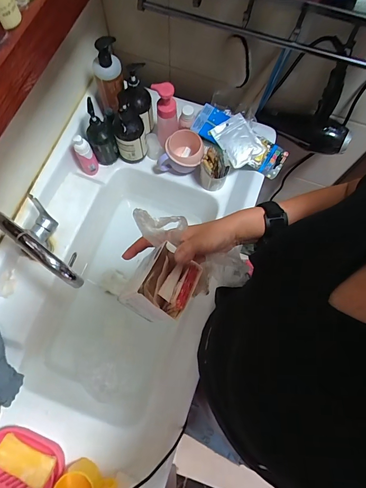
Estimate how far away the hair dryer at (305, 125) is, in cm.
73.3
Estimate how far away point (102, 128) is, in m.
0.70
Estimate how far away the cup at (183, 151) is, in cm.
77.0
